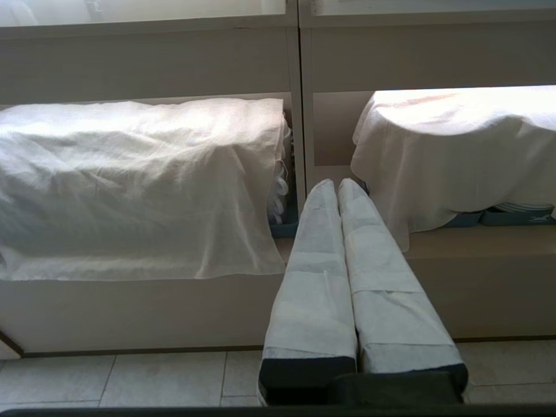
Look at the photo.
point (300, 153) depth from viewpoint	25 in
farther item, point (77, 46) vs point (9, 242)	Point (9, 242)
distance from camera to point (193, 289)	35 in
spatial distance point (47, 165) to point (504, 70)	35 in
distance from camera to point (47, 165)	33 in
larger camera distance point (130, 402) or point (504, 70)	Point (130, 402)
